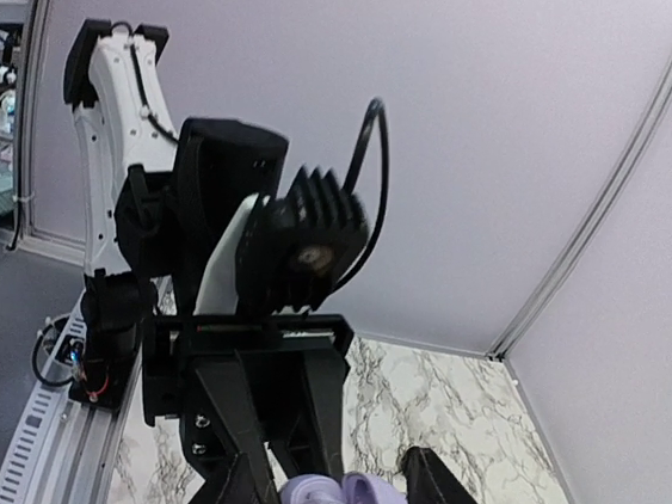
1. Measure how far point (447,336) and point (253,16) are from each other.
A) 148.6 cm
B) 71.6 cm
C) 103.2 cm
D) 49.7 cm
B
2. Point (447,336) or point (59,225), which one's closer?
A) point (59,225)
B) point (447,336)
A
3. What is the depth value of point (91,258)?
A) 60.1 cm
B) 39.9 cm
B
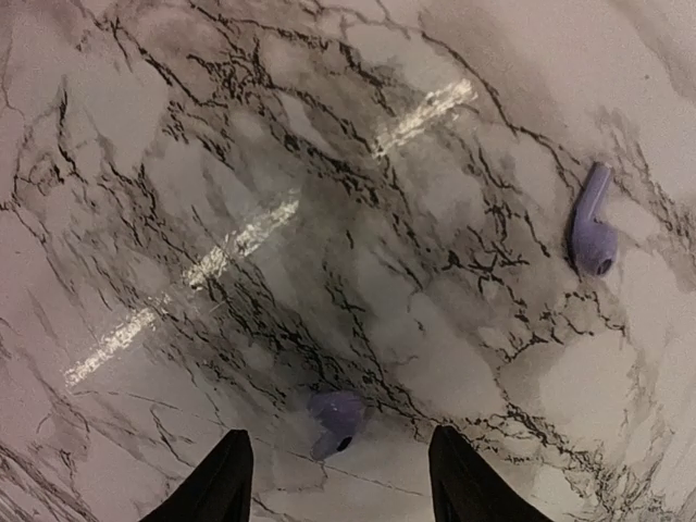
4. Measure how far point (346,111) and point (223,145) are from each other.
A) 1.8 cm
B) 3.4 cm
B
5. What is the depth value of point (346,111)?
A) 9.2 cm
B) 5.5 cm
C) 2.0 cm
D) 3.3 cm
A
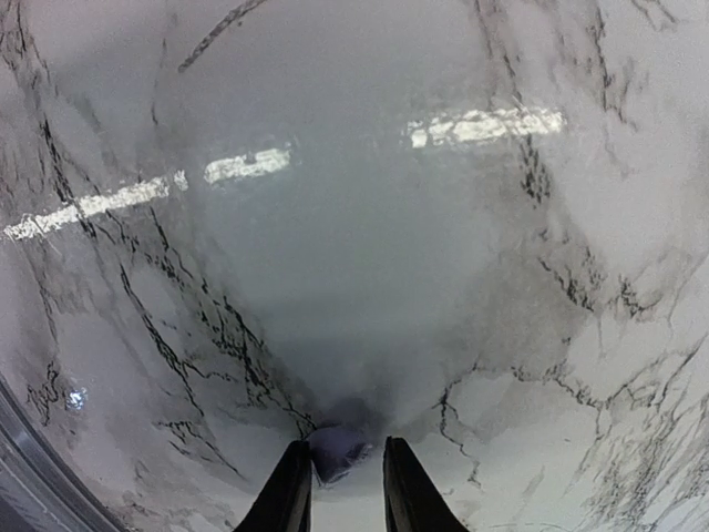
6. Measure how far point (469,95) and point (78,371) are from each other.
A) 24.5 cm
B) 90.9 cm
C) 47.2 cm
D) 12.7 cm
D
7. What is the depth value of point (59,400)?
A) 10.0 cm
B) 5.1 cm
A
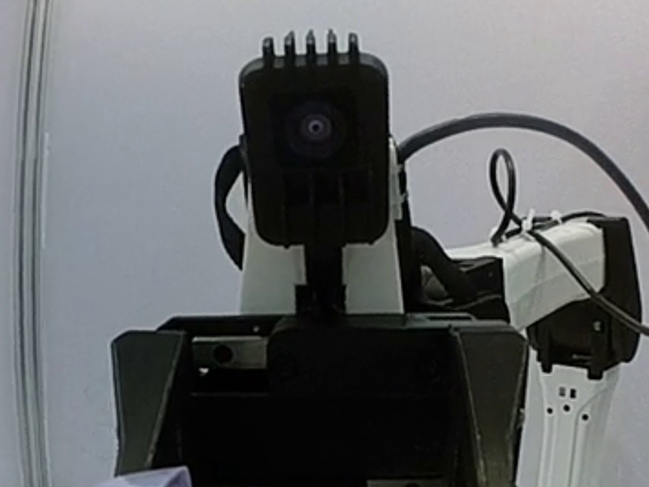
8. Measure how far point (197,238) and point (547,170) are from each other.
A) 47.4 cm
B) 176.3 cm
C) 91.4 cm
A
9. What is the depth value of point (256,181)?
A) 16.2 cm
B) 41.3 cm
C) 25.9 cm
A
